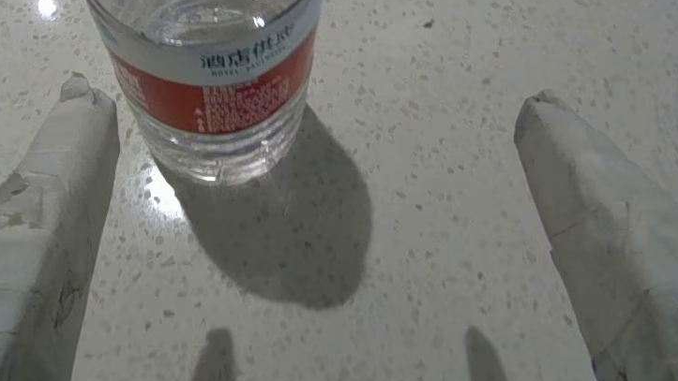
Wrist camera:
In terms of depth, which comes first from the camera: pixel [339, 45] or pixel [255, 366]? pixel [255, 366]
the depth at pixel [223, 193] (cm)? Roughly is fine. 23
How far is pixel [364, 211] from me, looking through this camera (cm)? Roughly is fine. 24
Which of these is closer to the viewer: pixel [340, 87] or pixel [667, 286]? pixel [667, 286]
